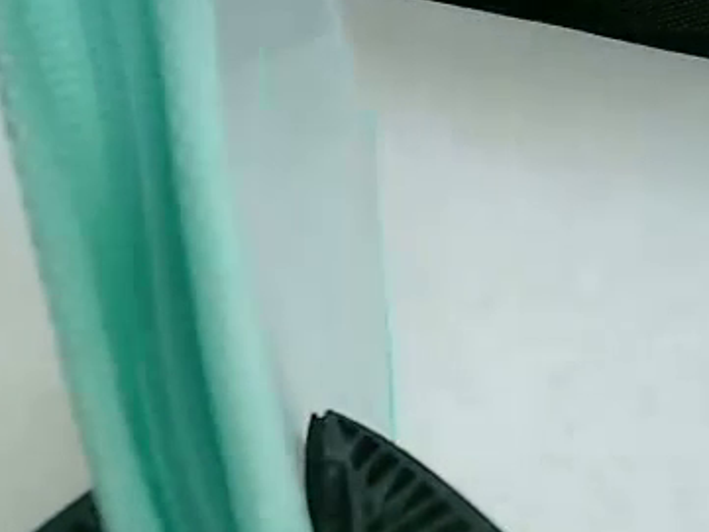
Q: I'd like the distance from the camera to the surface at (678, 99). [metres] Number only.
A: 0.409
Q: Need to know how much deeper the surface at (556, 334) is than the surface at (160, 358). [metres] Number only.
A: 0.237
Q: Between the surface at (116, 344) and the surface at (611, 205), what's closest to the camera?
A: surface at (116, 344)
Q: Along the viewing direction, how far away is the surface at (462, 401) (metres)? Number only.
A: 0.314
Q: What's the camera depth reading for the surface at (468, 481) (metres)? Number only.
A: 0.294
